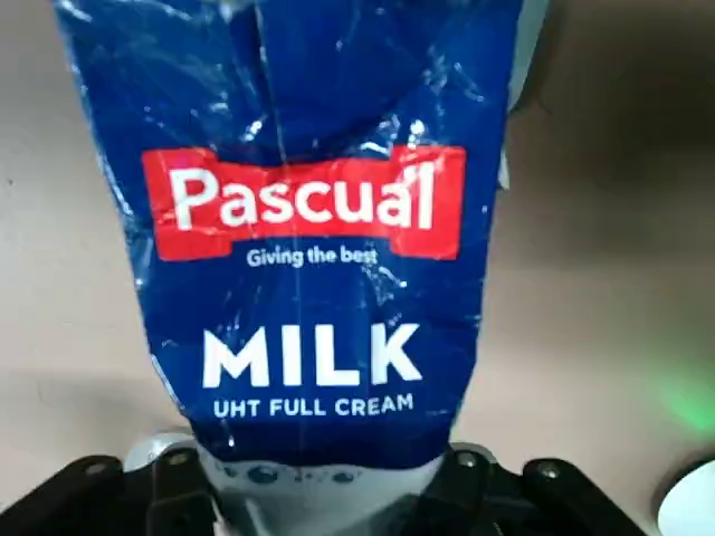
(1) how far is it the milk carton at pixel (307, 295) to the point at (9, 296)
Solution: roughly 38.5 cm
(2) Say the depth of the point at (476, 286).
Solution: roughly 7.7 cm
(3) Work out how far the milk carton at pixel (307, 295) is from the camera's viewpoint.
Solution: roughly 7.2 cm
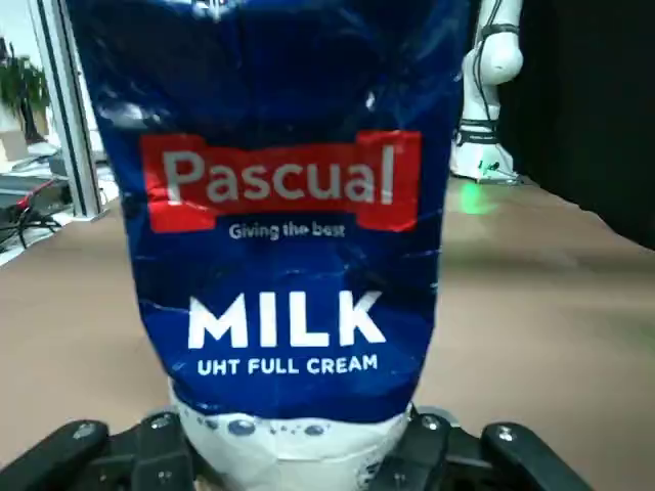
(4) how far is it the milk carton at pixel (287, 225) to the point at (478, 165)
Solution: roughly 127.5 cm
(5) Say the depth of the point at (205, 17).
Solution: roughly 6.1 cm
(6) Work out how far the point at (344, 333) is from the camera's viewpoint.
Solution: roughly 8.0 cm
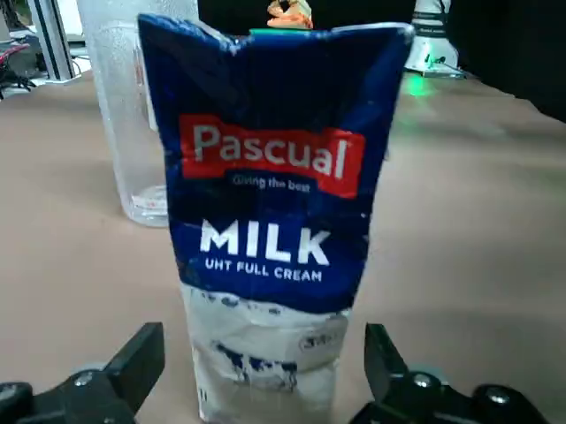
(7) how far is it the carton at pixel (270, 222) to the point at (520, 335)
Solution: roughly 25.3 cm
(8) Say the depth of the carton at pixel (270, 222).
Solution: roughly 11.3 cm
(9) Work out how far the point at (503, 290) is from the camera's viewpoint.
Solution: roughly 30.0 cm
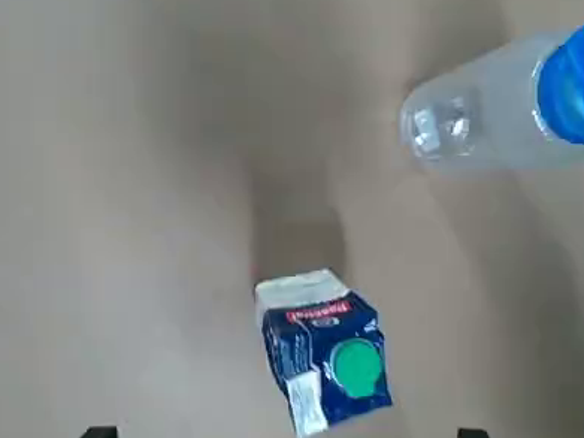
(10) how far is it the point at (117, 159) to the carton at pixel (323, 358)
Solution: roughly 27.6 cm
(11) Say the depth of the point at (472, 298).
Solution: roughly 57.9 cm
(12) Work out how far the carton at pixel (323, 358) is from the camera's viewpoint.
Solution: roughly 36.2 cm
